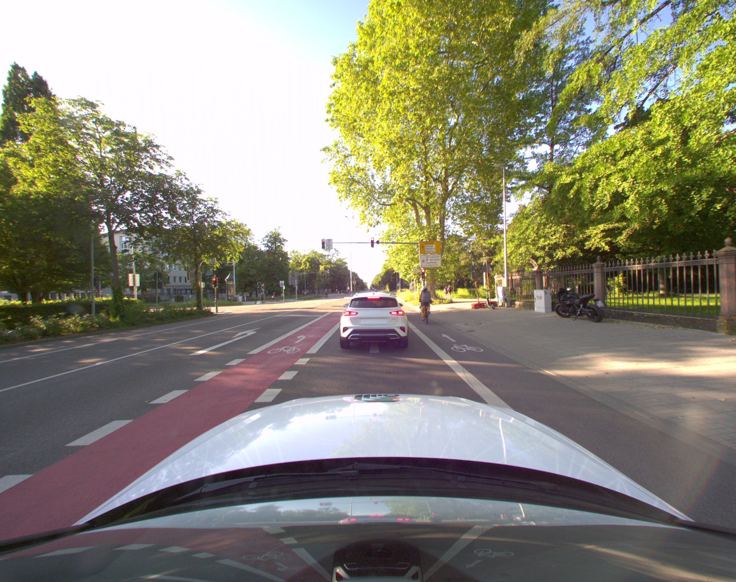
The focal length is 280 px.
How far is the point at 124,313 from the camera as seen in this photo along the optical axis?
14870 millimetres

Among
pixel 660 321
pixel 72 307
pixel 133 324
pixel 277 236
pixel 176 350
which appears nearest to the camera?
pixel 176 350

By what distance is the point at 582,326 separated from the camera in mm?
8741

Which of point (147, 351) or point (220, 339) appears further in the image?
point (220, 339)

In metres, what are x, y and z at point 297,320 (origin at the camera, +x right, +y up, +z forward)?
(-4.03, -1.62, 14.67)

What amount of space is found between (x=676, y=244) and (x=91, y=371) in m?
32.1

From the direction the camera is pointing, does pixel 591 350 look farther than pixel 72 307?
No

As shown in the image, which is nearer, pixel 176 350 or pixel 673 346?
pixel 673 346

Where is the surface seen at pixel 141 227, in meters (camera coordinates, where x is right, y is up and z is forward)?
(-12.03, 3.19, 14.32)

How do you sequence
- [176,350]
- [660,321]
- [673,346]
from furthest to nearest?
[660,321]
[176,350]
[673,346]

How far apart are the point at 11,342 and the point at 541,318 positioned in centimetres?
2003

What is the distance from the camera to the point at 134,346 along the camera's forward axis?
27.3 ft

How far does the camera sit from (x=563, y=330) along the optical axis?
8372 mm

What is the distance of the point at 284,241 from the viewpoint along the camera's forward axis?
6447 cm

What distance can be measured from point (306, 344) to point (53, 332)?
11873 millimetres

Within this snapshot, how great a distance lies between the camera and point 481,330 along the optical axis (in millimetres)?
9898

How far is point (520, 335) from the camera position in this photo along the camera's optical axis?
27.6 ft

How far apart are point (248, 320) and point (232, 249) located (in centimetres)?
1104

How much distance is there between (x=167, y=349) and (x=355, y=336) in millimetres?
5364

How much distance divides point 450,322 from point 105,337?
14550 mm

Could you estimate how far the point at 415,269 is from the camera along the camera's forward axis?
23109mm

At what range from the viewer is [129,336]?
1103 centimetres

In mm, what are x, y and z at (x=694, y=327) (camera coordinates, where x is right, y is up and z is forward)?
(8351, -988, 7167)
